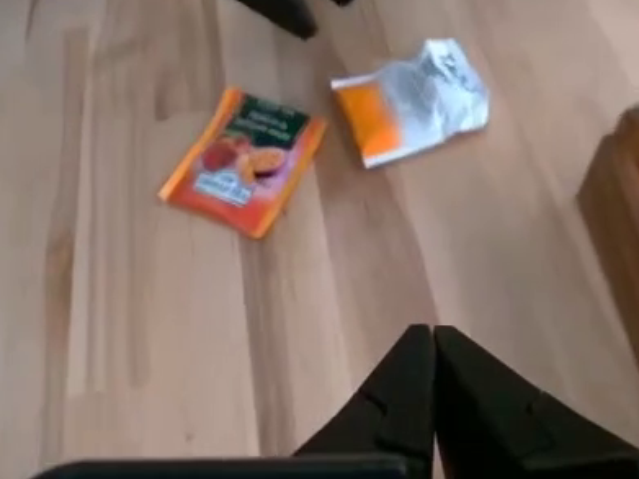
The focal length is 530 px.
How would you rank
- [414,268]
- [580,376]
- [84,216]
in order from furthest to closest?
[84,216] > [414,268] > [580,376]

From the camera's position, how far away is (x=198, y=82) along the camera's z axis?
338mm

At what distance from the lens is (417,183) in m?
0.275

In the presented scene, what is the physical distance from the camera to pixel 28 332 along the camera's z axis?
0.924 ft

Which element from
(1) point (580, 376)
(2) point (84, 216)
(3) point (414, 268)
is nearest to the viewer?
(1) point (580, 376)

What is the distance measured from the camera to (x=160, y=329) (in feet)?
0.877

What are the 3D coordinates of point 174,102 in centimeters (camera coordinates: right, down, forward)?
(-8.6, -8.2, 33.5)

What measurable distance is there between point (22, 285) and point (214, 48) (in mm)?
177

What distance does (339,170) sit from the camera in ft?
0.946

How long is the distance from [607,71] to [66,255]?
12.23 inches

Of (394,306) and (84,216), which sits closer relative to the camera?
(394,306)

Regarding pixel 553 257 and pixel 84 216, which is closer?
pixel 553 257

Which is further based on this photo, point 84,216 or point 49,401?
point 84,216

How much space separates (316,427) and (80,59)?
28.4cm

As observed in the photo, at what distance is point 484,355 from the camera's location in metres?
0.086

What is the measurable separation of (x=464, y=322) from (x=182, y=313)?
136 millimetres

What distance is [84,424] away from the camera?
253 millimetres

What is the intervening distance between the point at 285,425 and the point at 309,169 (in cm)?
13.3

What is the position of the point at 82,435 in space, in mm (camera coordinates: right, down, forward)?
(-106, 88, 251)

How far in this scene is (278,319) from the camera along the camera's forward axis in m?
0.256

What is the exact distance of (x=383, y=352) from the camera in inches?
9.39

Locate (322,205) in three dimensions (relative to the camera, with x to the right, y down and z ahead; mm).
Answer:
(3, -18, 280)

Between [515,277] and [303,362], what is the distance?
106mm
